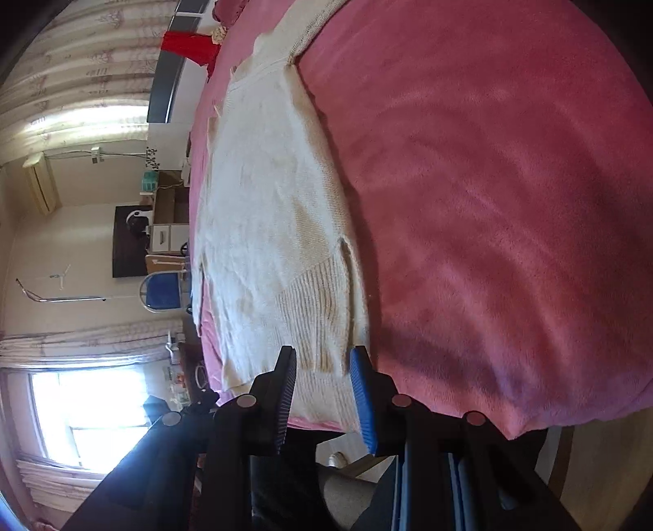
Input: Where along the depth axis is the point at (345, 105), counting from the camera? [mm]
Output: 136 mm.
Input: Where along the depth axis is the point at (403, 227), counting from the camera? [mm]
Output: 115 mm.
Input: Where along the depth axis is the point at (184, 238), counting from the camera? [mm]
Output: 1834 mm.
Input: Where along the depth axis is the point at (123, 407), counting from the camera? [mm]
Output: 1471 mm.
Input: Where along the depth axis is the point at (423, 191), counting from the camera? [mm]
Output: 103 mm.
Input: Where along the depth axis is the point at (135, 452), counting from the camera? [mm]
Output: 47 mm.
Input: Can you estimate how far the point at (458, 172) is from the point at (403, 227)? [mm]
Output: 39 mm.
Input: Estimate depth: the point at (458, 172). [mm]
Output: 88 mm.
